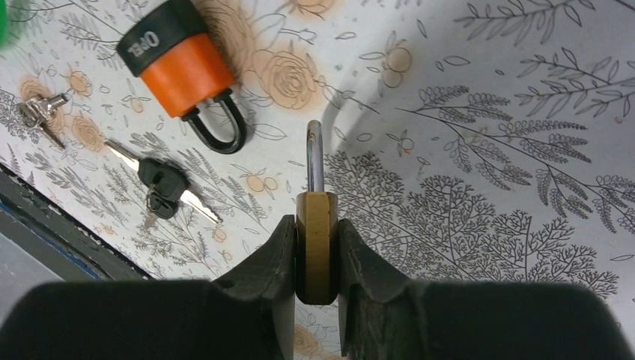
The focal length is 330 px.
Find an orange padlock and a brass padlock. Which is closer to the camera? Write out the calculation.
Orange padlock: pixel (166, 50), depth ~ 14.3 cm
Brass padlock: pixel (316, 217), depth ~ 11.5 cm
Compare the depths: 11.5 < 14.3
Closer to the camera: brass padlock
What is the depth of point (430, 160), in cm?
14.7
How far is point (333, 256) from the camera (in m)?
0.12
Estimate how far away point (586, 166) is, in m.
0.12
